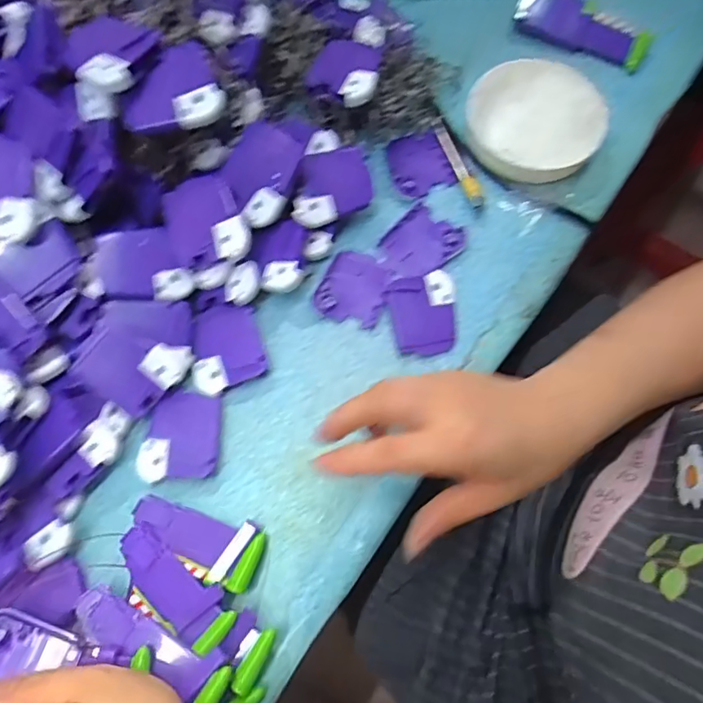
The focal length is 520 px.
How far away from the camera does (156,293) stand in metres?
0.368

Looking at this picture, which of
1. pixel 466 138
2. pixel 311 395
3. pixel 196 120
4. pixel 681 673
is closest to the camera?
pixel 681 673

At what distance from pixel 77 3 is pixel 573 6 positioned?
1.325 feet

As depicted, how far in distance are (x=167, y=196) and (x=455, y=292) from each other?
22.4cm

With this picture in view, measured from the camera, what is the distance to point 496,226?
1.364 feet

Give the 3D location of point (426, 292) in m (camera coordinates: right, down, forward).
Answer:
(0.056, -0.045, 0.395)

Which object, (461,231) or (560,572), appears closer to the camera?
(560,572)

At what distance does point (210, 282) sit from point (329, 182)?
115 mm

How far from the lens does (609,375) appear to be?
32.5cm

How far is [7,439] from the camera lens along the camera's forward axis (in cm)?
31.9

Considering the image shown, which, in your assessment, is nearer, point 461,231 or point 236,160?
point 236,160

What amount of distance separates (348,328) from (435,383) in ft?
0.362

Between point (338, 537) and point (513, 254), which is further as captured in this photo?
point (513, 254)

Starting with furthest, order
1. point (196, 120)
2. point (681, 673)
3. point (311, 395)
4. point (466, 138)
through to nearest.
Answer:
point (466, 138) → point (311, 395) → point (196, 120) → point (681, 673)

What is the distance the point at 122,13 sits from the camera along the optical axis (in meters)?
0.365

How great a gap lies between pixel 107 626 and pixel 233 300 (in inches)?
8.62

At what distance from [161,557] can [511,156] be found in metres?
0.384

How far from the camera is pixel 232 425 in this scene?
375mm

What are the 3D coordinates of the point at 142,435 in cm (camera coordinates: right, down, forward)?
(-15.0, 6.0, 37.5)

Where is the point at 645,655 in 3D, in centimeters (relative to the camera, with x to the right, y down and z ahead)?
(14.5, 14.9, 25.8)

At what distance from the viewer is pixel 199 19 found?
14.72 inches

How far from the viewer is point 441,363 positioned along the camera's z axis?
0.388 metres

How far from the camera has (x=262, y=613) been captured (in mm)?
339
